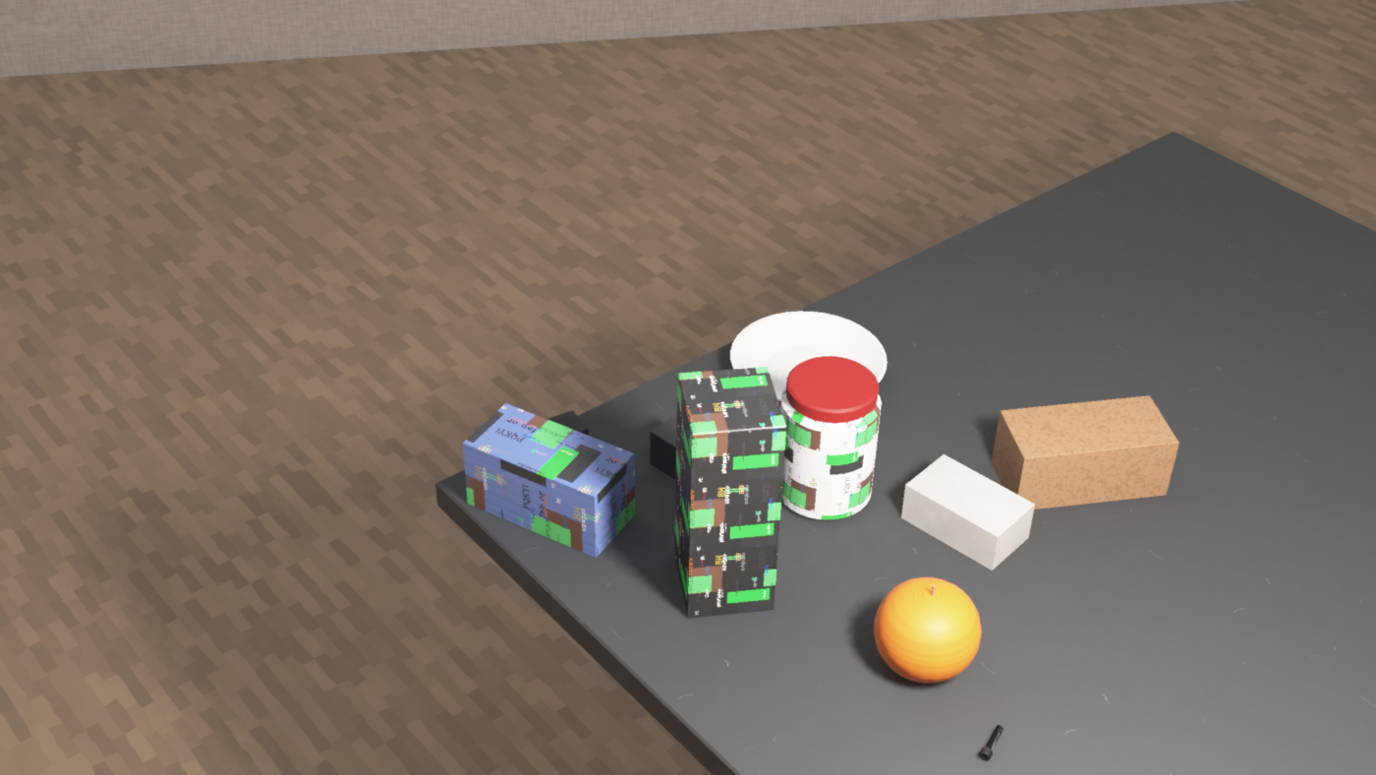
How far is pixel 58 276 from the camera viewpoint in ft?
9.74

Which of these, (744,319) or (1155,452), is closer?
(1155,452)

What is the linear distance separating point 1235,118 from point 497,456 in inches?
98.37

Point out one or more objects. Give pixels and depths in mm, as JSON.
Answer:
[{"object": "bolt", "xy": [991, 744], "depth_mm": 1272}]

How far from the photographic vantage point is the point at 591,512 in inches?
55.19

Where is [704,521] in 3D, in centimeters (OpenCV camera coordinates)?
(1.2, 10.3, 131.5)

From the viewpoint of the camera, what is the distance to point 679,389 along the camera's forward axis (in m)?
1.31

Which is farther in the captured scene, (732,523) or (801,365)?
(801,365)

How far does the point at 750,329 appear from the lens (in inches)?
65.12

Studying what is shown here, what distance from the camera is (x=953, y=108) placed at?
3.50m

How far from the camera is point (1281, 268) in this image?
179.2 centimetres

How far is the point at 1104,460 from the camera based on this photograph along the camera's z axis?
146.6 centimetres

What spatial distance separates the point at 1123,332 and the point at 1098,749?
0.55m

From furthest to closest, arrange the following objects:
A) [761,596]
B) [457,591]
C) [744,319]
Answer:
[744,319]
[457,591]
[761,596]

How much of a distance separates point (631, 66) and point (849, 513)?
7.561ft

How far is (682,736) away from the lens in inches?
51.34

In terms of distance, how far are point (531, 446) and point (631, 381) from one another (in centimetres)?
133.0

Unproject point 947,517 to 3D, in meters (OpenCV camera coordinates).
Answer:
(0.218, 0.109, 1.435)
